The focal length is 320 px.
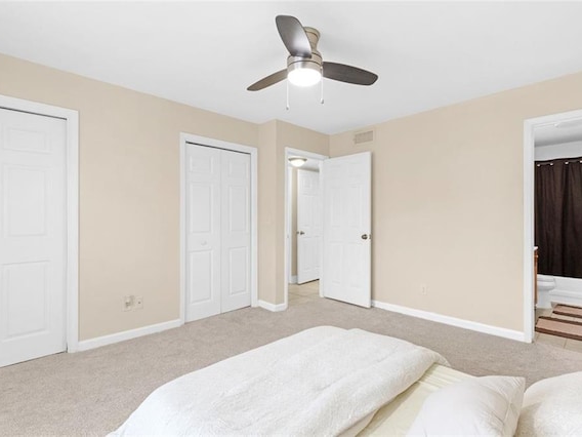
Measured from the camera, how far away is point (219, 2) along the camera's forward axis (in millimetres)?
1935

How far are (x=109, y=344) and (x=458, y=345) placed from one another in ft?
10.8

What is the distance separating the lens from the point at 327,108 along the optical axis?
12.2 ft

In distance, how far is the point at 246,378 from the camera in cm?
133

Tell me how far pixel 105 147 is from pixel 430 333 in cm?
371

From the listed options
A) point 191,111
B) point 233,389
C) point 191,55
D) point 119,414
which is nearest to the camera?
point 233,389

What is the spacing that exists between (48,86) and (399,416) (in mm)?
3492

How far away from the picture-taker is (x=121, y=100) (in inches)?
126

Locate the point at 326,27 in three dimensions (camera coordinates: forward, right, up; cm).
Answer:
(214, 24, 126)

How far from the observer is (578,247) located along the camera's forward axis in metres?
4.77

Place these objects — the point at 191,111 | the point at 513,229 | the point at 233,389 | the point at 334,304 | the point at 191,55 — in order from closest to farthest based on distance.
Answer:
the point at 233,389 → the point at 191,55 → the point at 513,229 → the point at 191,111 → the point at 334,304

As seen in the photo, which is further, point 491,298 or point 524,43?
point 491,298

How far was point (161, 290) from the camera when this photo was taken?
11.5 ft

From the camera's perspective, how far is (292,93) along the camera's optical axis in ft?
10.9

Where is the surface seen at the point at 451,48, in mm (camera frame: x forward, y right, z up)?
(2384, 1197, 1263)

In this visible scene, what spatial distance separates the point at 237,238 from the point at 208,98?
1734 millimetres

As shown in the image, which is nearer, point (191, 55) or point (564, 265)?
point (191, 55)

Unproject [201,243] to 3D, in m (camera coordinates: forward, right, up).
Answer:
(3.91, -1.07, -0.30)

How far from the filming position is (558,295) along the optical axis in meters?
4.68

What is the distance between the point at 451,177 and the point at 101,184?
11.8ft

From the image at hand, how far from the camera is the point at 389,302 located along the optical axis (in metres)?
4.15

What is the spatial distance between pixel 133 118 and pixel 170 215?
1046 mm

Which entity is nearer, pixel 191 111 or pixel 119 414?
pixel 119 414
